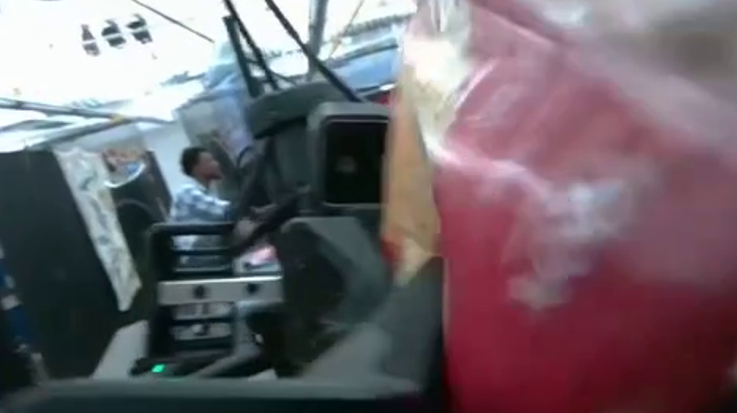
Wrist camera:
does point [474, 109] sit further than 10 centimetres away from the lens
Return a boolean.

false

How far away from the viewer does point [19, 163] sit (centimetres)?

That's 278.5 centimetres.

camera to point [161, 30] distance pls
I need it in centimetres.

Depth: 419.0 centimetres.

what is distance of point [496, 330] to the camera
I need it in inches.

2.5 inches, roughly.

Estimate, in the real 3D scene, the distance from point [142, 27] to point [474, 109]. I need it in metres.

approx 4.715 metres

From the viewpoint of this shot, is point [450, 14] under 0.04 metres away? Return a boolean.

false

